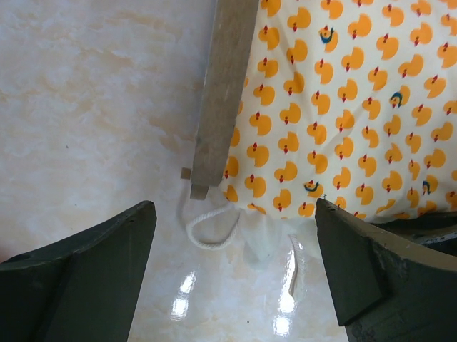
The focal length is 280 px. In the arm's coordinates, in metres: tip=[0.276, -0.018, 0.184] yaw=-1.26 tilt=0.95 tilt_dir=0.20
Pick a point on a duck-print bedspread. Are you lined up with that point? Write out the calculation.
Duck-print bedspread: pixel (346, 121)
Where the gripper would land if lowered straight down: (212, 198)
Error right in the picture ≈ 0.090 m
Error up in the picture ≈ 0.059 m
Picture right, in the arm's axes = (cos(yaw), sin(yaw)) = (cos(-1.26), sin(-1.26)) = (0.306, -0.952)
Picture up, in the arm's axes = (-sin(yaw), cos(yaw)) = (0.952, 0.306)
Move = error right * picture right + error up * picture up = 0.090 * (0.306, -0.952) + 0.059 * (0.952, 0.306) = (0.084, -0.068) m
New position = tip + move = (0.276, -0.018) + (0.084, -0.068) = (0.360, -0.086) m
Distance to move = sqrt(0.084^2 + (-0.068)^2) = 0.108 m
Lined up (within 0.02 m)? 0.108 >= 0.02, so no
